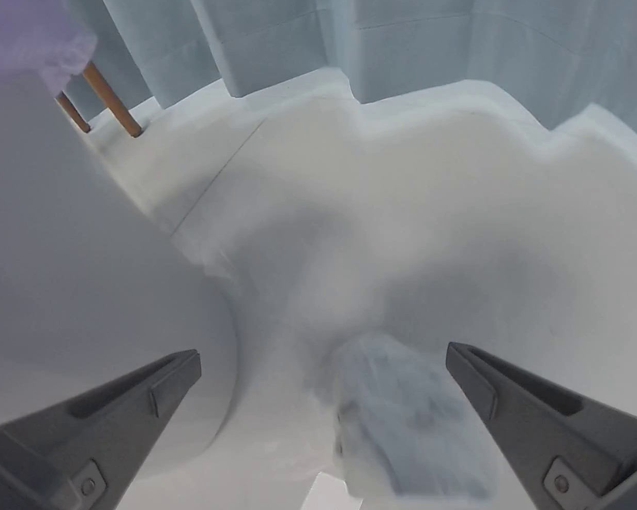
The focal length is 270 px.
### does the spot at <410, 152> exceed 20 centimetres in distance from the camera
Yes.

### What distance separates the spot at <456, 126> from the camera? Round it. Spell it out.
Twenty-eight centimetres.

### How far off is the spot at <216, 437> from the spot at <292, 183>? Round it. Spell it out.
Twenty-five centimetres.

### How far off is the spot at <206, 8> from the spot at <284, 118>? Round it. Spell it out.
Eighteen centimetres.

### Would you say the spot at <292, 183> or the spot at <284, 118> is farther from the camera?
The spot at <284, 118>.

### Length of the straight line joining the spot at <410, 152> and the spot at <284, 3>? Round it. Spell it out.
Twenty-five centimetres.

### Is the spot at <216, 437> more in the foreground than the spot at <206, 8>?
Yes.

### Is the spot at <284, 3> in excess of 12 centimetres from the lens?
Yes.

